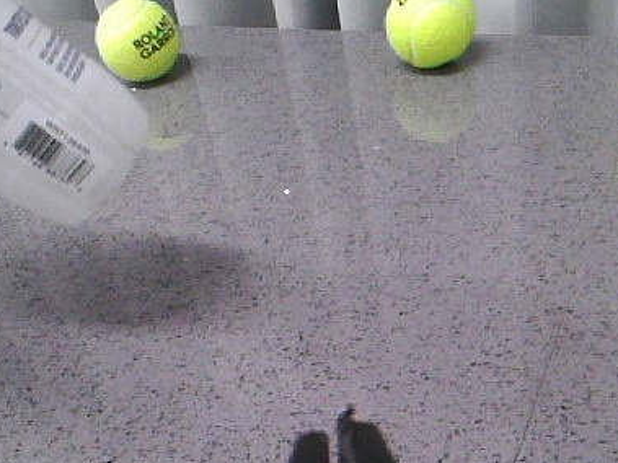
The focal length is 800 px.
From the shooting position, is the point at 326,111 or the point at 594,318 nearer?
the point at 594,318

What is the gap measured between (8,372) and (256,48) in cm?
40.8

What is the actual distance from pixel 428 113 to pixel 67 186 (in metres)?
0.297

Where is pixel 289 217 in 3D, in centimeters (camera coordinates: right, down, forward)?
(-1.2, -0.8, 48.6)

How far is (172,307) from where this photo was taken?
1.412ft

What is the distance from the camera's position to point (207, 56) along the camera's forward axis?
2.380ft

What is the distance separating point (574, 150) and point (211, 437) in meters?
0.292

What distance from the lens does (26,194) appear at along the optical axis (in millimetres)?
351

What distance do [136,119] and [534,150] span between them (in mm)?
264

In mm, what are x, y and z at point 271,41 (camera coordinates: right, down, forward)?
(-34, -170, 733)

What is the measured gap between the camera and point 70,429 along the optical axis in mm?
365

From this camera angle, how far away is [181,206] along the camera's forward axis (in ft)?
1.697

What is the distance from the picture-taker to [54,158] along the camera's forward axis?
1.126 ft

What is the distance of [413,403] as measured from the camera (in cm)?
34.7

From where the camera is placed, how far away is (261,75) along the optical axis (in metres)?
0.673

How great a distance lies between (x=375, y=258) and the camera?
0.439m

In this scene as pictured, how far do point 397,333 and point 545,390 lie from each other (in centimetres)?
7.6

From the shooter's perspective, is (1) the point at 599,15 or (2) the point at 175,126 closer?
(2) the point at 175,126

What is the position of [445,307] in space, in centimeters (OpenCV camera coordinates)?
(6.8, 3.8, 39.6)

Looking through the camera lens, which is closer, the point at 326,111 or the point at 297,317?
the point at 297,317

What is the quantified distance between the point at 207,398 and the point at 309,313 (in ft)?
0.231

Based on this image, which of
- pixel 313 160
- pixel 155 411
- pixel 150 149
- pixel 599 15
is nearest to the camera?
pixel 155 411

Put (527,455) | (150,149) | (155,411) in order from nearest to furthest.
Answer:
(527,455)
(155,411)
(150,149)
